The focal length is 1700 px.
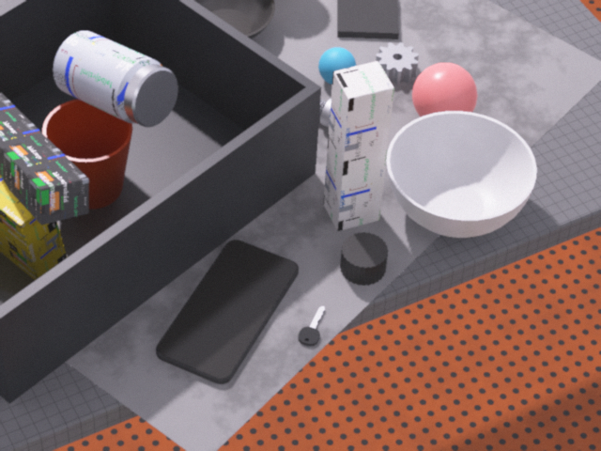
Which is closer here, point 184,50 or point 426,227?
point 426,227

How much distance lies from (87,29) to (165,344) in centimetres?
40.8

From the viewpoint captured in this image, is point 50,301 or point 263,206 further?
point 263,206

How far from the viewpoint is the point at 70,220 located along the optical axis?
1657 millimetres

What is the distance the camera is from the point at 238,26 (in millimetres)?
1850

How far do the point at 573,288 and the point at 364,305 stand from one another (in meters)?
1.095

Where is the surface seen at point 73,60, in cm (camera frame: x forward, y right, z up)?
(161.0, -21.4, 15.6)

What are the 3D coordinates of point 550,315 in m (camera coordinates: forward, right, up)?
(2.602, 0.382, -0.137)

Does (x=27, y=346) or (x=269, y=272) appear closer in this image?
(x=27, y=346)

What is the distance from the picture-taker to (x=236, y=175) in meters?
1.596

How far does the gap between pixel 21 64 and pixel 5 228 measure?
24.1 centimetres

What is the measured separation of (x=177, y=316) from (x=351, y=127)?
23.7 cm

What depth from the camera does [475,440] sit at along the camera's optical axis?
2.445 meters

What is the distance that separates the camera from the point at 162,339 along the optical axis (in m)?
1.559

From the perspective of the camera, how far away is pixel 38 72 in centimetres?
177.1

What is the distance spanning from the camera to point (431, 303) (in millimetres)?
2609

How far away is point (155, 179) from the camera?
169.7cm

